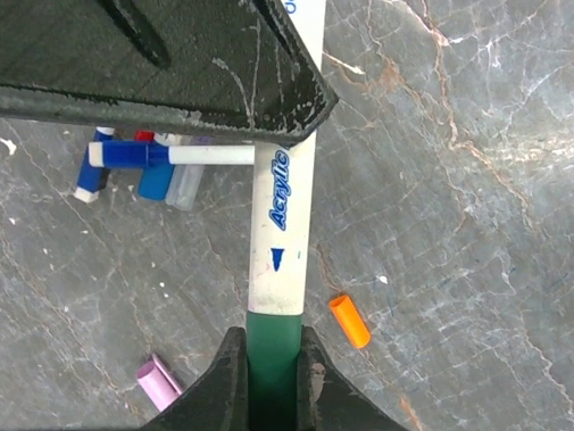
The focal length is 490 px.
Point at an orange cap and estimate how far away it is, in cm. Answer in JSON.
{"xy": [342, 306], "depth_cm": 27.7}
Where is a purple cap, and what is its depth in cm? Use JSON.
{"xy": [155, 378], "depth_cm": 30.7}
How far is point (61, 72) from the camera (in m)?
0.07
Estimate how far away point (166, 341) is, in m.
0.32
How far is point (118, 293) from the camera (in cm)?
30.8
